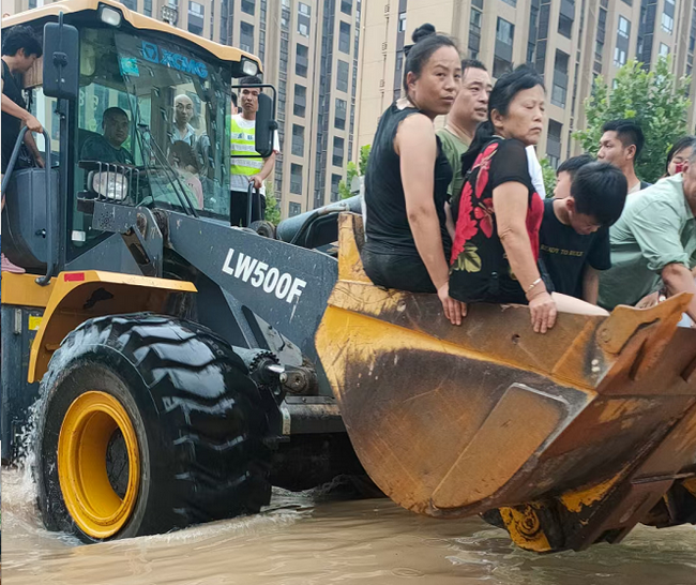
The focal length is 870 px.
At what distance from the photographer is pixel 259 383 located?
4.06 m

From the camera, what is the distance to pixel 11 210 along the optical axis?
5609 mm

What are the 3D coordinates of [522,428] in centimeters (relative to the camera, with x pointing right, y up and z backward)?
(57, -44, -283)

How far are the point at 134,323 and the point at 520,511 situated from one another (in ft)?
6.62

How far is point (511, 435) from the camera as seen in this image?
2.86 m

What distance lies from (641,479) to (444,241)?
3.67 ft

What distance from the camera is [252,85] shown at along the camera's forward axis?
251 inches

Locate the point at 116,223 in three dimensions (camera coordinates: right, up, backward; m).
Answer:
(-1.31, 0.39, -4.93)

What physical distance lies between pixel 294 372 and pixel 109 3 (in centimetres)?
277

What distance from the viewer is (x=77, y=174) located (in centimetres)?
541

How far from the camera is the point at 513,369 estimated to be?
289 centimetres

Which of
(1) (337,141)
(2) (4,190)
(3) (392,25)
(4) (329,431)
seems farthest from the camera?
(1) (337,141)

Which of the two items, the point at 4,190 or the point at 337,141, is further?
the point at 337,141

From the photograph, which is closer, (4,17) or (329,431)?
(329,431)

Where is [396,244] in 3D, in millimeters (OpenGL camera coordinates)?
(185, 181, -3301)

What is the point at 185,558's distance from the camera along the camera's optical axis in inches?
139

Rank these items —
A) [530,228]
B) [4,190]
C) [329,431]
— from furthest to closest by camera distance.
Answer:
[4,190] → [329,431] → [530,228]

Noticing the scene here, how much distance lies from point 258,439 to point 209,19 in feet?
163

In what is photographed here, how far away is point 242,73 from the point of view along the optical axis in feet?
20.8

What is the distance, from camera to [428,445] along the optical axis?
313 centimetres

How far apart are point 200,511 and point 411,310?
1.41 metres

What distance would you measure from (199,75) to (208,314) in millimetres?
2004

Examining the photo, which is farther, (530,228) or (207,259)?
(207,259)
